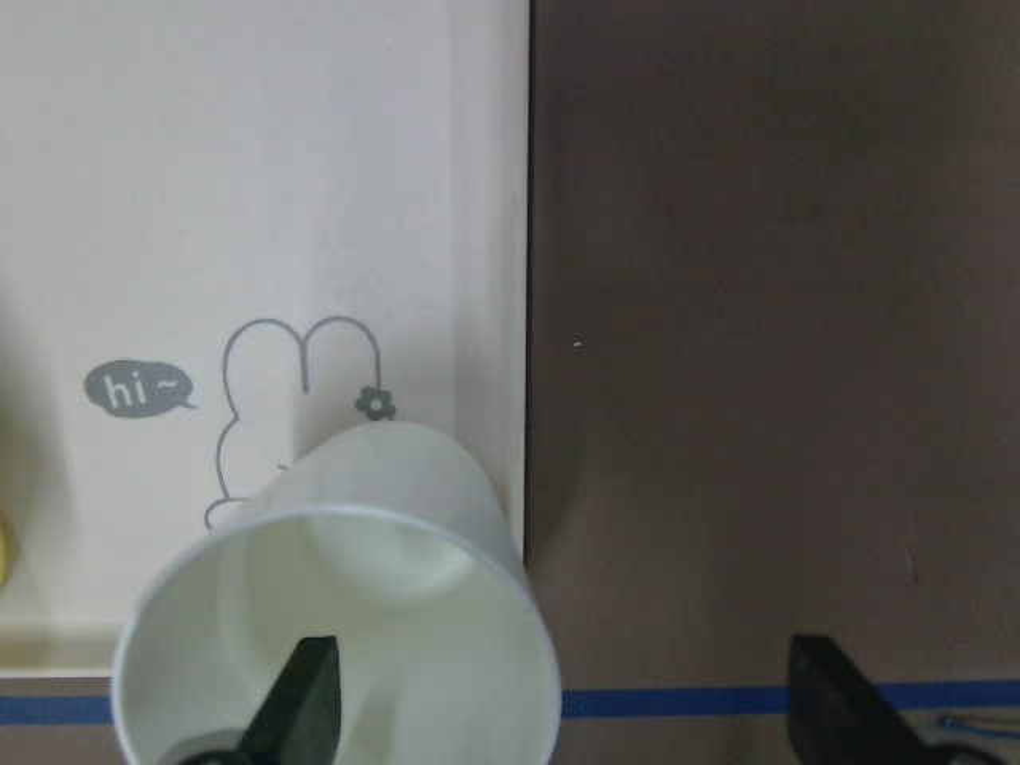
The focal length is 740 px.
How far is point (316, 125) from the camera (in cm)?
18.5
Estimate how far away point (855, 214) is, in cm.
19.7
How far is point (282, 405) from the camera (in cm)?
20.3
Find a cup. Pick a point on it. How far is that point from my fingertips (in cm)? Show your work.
Where the fingertips would meet: pixel (571, 650), depth ~ 16.0 cm
Cup: pixel (376, 545), depth ~ 21.4 cm
Ahead = object depth - fingertip depth = 21.4 - 16.0 = 5.4 cm
Right of the fingertips ~ -5.2 cm
Down from the fingertips ~ -1.1 cm
Total distance = sqrt(ahead**2 + right**2 + down**2) = sqrt(5.4**2 + (-5.2)**2 + (-1.1)**2) = 7.6 cm
